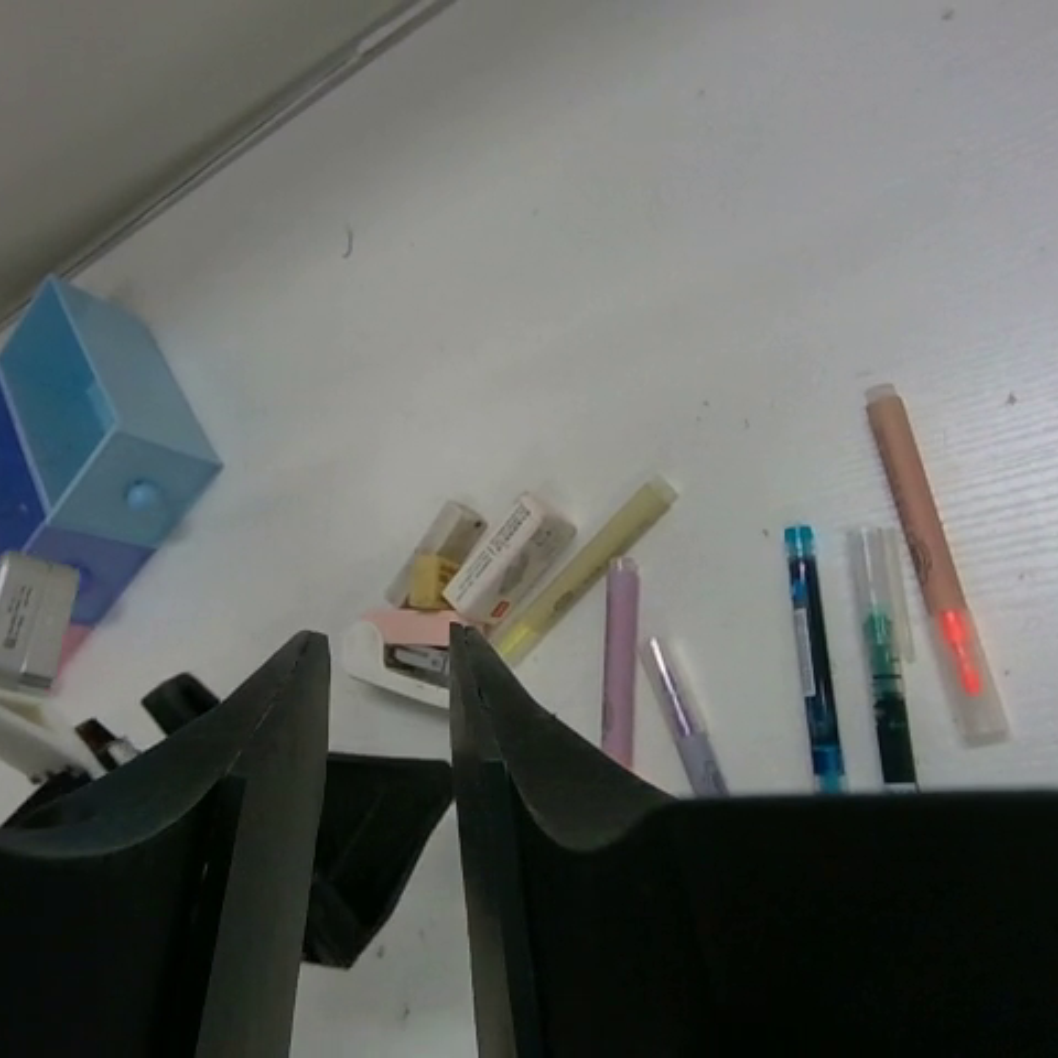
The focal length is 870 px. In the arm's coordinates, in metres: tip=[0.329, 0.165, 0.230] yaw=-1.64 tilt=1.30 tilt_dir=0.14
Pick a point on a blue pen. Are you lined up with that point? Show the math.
Blue pen: pixel (827, 761)
Spot straight below the gripper: (770, 747)
Error right in the image ≈ 0.020 m
Error up in the image ≈ -0.007 m
Image right, in the arm's axes = (cos(yaw), sin(yaw)) = (cos(-1.64), sin(-1.64)) = (-0.069, -0.998)
Image up, in the arm's axes = (-sin(yaw), cos(yaw)) = (0.998, -0.069)
Move = error right * image right + error up * image up = 0.020 * (-0.069, -0.998) + (-0.007) * (0.998, -0.069) = (-0.008, -0.019) m
Target = tip + move = (0.329, 0.165) + (-0.008, -0.019) = (0.321, 0.146) m
Distance to move = sqrt((-0.008)^2 + (-0.019)^2) = 0.021 m
Lined up (within 0.02 m)? 0.021 >= 0.02, so no
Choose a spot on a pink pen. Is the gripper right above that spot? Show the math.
Pink pen: pixel (622, 583)
Spot straight below the gripper: (770, 747)
Error right in the image ≈ -0.044 m
Error up in the image ≈ 0.066 m
Image right, in the arm's axes = (cos(yaw), sin(yaw)) = (cos(-1.64), sin(-1.64)) = (-0.069, -0.998)
Image up, in the arm's axes = (-sin(yaw), cos(yaw)) = (0.998, -0.069)
Move = error right * image right + error up * image up = -0.044 * (-0.069, -0.998) + 0.066 * (0.998, -0.069) = (0.069, 0.039) m
Target = tip + move = (0.329, 0.165) + (0.069, 0.039) = (0.398, 0.204) m
Distance to move = sqrt(0.069^2 + 0.039^2) = 0.079 m
Lined up (within 0.02 m)? 0.079 >= 0.02, so no
